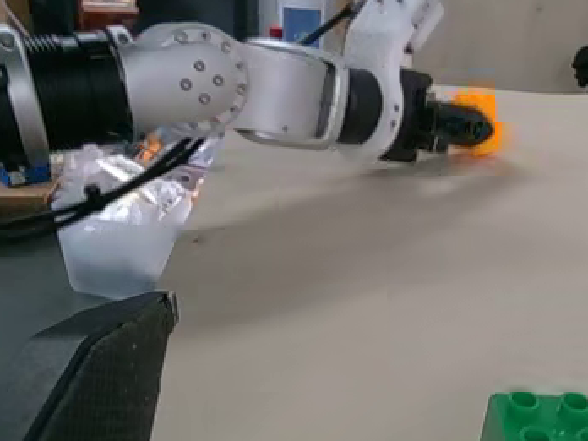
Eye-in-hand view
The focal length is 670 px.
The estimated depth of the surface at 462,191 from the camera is 43.3 cm.
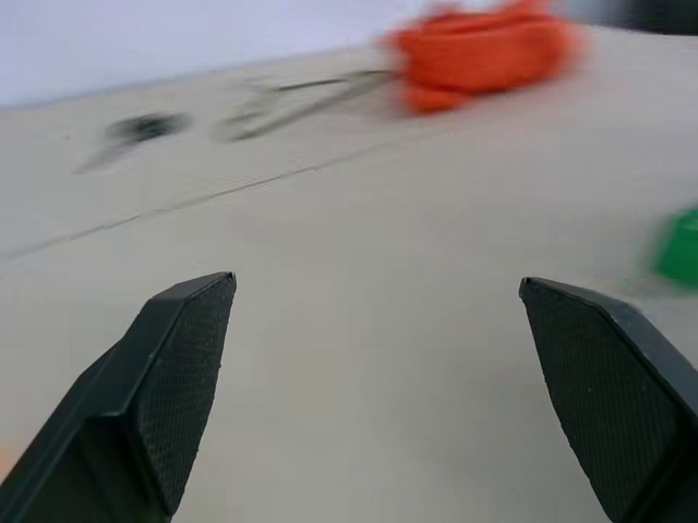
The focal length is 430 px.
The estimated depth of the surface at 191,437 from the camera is 7.4 cm.
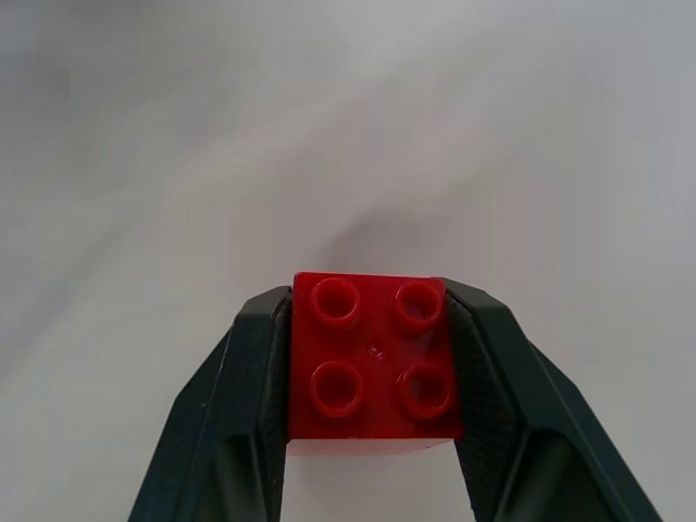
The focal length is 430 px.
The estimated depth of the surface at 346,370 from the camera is 7.5 cm.
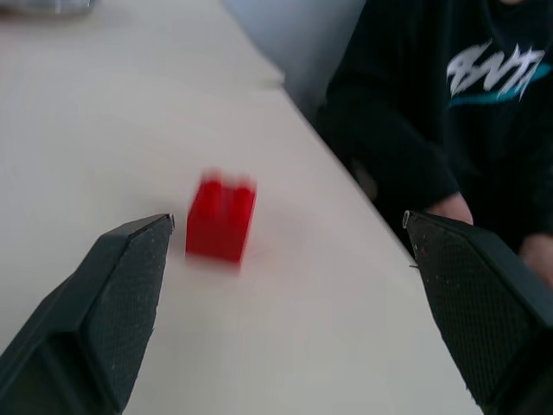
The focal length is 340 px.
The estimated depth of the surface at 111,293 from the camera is 6.4 cm.
